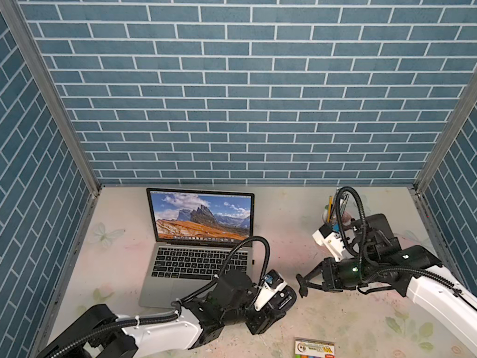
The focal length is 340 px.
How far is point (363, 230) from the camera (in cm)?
64.5
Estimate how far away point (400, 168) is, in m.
1.221
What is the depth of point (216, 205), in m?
0.964
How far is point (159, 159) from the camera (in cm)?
118.6
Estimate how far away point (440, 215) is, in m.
1.168
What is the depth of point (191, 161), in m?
1.190
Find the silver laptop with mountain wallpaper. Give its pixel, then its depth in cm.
(193, 235), 103.6 cm
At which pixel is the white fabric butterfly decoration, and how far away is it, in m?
(98, 228), 1.115 m
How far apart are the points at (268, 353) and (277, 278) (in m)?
0.247
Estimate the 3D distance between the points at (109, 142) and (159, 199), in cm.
33.3
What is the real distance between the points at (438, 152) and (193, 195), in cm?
83.1
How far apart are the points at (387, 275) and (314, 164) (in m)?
0.681
